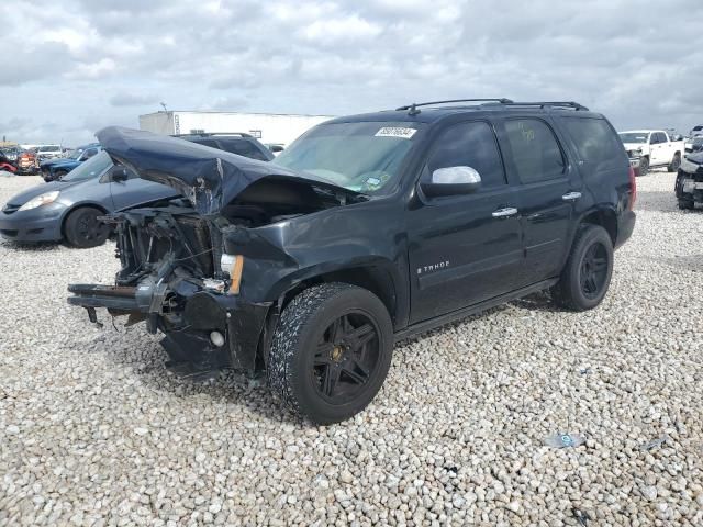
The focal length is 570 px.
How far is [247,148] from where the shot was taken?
396 inches

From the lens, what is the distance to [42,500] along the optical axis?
2.78 metres

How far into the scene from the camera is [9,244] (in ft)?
32.0

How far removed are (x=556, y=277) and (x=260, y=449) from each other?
3201mm

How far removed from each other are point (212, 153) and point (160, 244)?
1.01 meters

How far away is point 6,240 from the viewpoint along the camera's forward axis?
392 inches

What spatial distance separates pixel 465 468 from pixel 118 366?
272cm

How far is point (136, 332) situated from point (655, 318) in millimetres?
4624

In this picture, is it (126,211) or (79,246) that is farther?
(79,246)

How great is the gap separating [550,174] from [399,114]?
1478 mm

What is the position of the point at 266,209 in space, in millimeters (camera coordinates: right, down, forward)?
(-500, -320, 3359)

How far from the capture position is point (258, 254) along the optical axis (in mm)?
3107

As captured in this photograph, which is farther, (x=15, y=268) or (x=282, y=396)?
(x=15, y=268)

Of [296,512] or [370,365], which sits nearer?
[296,512]

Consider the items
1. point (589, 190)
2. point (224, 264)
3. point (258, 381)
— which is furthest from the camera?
point (589, 190)

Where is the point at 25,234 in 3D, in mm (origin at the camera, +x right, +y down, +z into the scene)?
(-5034, -450, 8836)

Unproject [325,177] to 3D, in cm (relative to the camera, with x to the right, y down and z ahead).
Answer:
(-18, -62, 409)

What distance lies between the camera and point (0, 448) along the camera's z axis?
3.23 meters

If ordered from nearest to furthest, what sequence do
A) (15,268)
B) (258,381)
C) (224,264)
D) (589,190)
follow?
(224,264)
(258,381)
(589,190)
(15,268)

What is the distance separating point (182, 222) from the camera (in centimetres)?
364

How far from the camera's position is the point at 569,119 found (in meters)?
5.30

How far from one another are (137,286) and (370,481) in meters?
1.91

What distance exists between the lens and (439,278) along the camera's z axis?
3.89 m
